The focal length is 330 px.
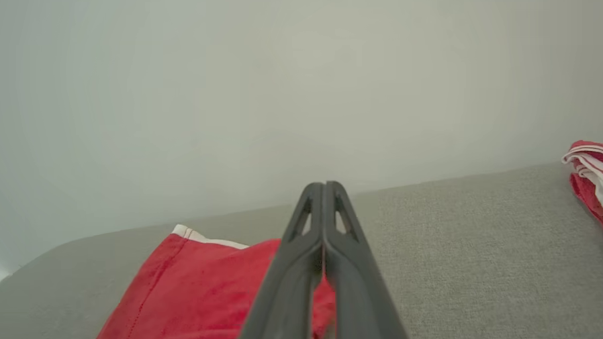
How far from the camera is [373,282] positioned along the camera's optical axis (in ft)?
0.23

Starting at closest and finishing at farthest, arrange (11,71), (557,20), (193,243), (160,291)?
(160,291) < (193,243) < (557,20) < (11,71)

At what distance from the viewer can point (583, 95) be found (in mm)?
444

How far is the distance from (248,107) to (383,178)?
27.4cm

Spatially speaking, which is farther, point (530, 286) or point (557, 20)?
point (557, 20)

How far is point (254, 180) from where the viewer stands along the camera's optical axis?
66.5cm

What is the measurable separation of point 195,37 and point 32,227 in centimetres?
72.3

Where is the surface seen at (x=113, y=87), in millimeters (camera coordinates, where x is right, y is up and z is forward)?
(-356, 156, 670)

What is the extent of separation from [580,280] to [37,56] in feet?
3.00

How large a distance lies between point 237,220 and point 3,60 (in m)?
0.64

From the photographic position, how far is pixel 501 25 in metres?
0.45

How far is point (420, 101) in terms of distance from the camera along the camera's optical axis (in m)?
0.52

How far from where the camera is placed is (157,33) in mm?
603

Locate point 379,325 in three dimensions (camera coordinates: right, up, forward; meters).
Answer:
(0.014, -0.029, 0.059)

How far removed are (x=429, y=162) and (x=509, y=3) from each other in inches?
10.15

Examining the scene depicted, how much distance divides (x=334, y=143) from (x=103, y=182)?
1.765ft

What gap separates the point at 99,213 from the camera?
0.82 meters

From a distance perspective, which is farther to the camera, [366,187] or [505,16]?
[366,187]

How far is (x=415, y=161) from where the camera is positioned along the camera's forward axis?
0.56 meters

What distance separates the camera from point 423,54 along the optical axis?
1.611ft

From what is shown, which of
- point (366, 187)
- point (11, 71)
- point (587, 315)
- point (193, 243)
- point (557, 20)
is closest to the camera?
point (587, 315)

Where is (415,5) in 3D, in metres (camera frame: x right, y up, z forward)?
(0.166, 0.238, 0.470)

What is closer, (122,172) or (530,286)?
(530,286)
